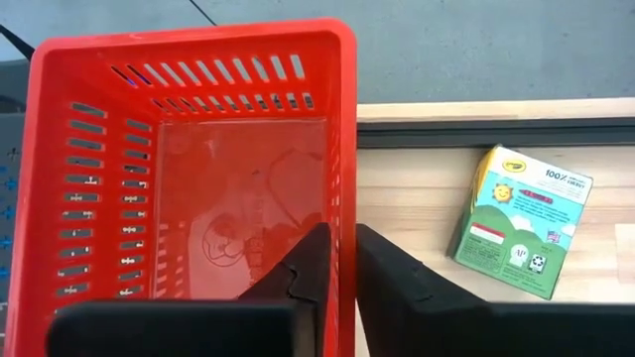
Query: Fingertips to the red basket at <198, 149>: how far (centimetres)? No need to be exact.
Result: Around 10 cm, I'd say.
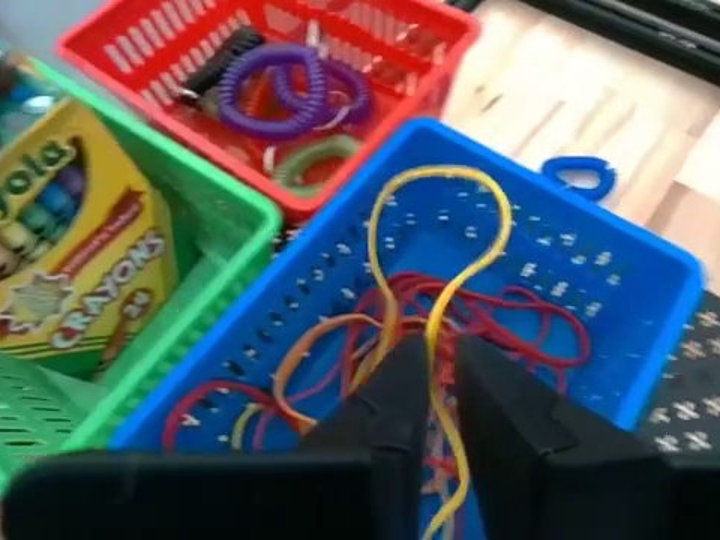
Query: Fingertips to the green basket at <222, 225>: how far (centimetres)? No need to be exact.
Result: Around 13 cm, I'd say.
